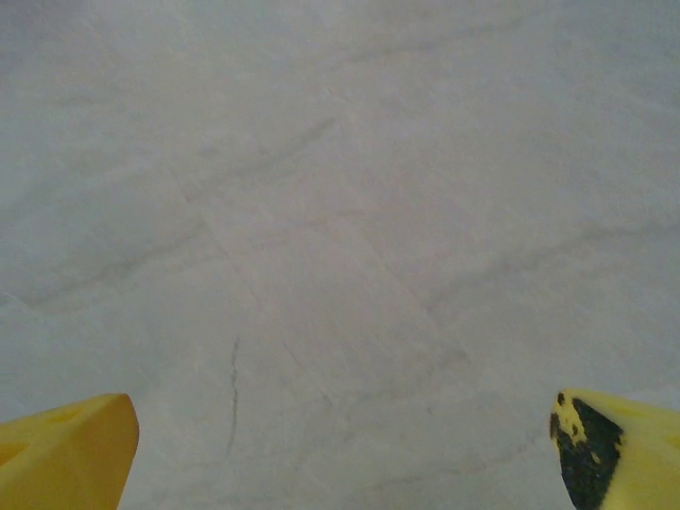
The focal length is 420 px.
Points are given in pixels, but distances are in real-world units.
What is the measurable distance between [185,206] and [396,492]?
166mm

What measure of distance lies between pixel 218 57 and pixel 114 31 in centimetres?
10.6

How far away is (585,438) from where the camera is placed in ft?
0.27

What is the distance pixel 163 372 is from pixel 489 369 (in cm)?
13.2

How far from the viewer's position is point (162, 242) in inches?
8.23

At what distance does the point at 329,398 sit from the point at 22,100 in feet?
0.98

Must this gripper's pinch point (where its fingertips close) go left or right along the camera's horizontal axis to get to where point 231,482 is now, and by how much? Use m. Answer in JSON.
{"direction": "left", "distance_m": 0.039}

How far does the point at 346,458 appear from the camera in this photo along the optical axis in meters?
0.15

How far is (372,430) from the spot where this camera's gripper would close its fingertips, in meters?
0.07

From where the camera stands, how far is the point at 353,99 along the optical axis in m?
0.25

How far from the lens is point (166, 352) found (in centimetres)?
17.8

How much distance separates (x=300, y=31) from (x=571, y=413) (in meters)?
0.29

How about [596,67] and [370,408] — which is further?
[596,67]

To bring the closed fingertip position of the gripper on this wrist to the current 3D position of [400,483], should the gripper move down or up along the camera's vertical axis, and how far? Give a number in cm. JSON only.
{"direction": "down", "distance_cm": 4.3}

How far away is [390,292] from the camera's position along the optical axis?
181 millimetres

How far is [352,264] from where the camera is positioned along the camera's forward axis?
0.624 ft

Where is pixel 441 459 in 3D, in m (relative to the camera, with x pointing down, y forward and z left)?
(0.071, 0.145, -0.037)

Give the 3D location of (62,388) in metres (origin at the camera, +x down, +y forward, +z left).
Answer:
(0.056, 0.175, 0.115)

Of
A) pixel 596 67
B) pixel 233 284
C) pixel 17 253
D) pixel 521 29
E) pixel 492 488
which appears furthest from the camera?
pixel 521 29

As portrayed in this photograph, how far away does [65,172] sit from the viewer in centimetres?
24.5

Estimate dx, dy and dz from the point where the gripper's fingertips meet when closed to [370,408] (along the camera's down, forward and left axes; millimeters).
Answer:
(22, 64, -12)

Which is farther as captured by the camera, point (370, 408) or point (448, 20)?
point (448, 20)

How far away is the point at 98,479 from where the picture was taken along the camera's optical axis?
0.08 m

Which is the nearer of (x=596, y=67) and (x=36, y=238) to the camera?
(x=36, y=238)

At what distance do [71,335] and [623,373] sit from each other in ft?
0.75

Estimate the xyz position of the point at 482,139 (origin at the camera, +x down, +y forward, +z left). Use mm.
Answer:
(-62, 221, -78)

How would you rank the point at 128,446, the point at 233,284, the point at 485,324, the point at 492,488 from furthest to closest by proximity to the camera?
1. the point at 233,284
2. the point at 485,324
3. the point at 492,488
4. the point at 128,446
